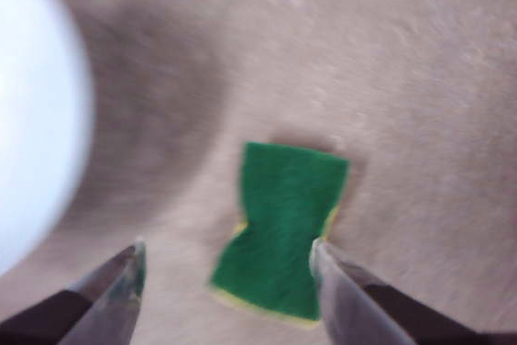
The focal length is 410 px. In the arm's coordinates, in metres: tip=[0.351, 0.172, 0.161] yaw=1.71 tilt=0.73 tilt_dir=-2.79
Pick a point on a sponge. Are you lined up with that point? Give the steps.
Sponge: at (283, 228)
Where the gripper would land if lowered straight down: (265, 281)
Error right in the picture: about 0.012 m
Error up in the picture: about 0.032 m
Picture right, in the arm's axes = (cos(yaw), sin(yaw)) = (cos(1.71), sin(1.71)) = (-0.139, 0.990)
Picture up, in the arm's axes = (-sin(yaw), cos(yaw)) = (-0.990, -0.139)
Move = error right * picture right + error up * picture up = 0.012 * (-0.139, 0.990) + 0.032 * (-0.990, -0.139) = (-0.033, 0.007) m
New position = tip + move = (0.351, 0.172) + (-0.033, 0.007) = (0.318, 0.179) m
Length of the move = sqrt((-0.033)^2 + 0.007^2) = 0.034 m
Lined up (within 0.02 m)? 0.034 >= 0.02, so no
